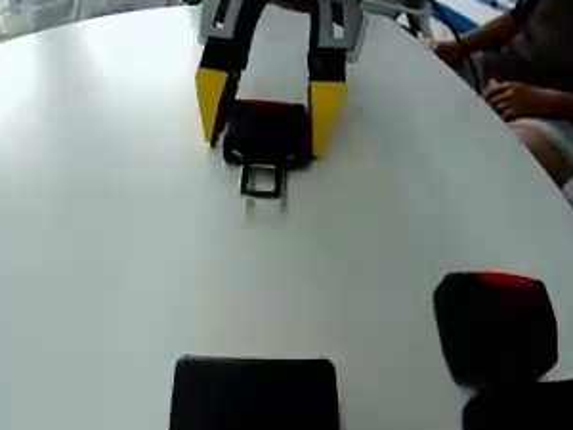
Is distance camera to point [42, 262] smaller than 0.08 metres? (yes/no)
No.
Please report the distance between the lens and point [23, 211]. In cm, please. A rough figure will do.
Roughly 20 centimetres.
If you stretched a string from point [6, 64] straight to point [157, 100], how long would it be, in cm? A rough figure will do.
Roughly 33 centimetres.
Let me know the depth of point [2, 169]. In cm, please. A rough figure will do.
Roughly 24 centimetres.
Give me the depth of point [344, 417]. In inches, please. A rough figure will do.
Roughly 5 inches.
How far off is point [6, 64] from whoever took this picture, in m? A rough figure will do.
Roughly 0.44 metres.
